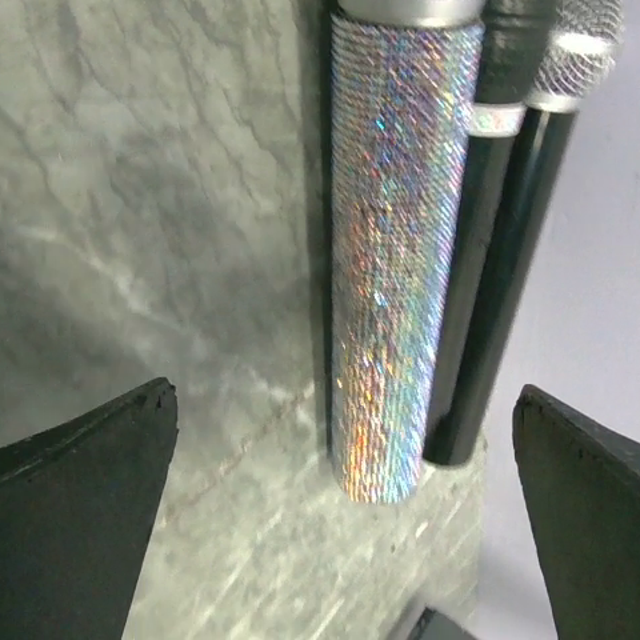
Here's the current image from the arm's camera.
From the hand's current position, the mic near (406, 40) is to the right.
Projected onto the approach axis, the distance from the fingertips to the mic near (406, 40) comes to 5.9 cm.
